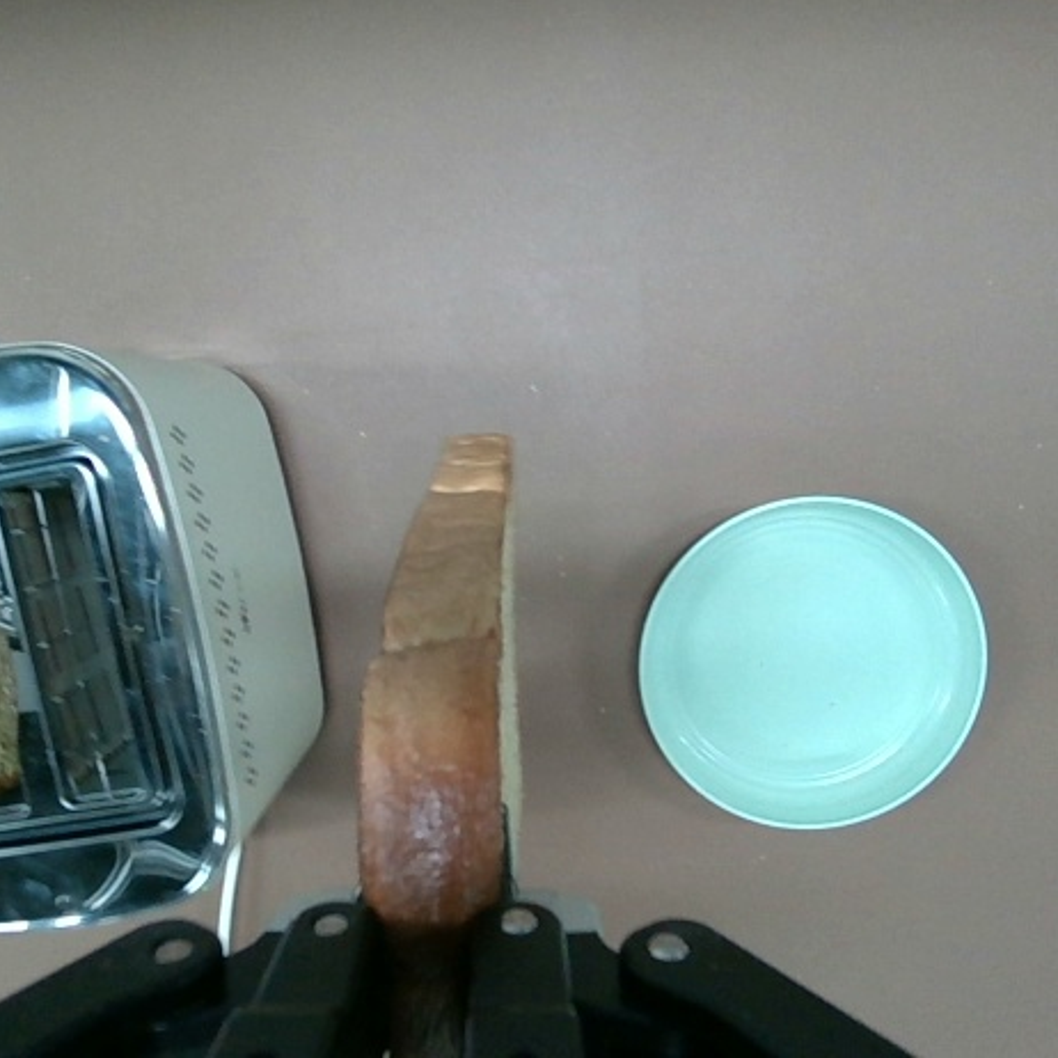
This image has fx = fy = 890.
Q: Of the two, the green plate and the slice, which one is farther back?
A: green plate
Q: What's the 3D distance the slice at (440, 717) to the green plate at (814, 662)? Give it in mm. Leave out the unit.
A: 459
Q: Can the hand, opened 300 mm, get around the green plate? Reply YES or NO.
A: YES.
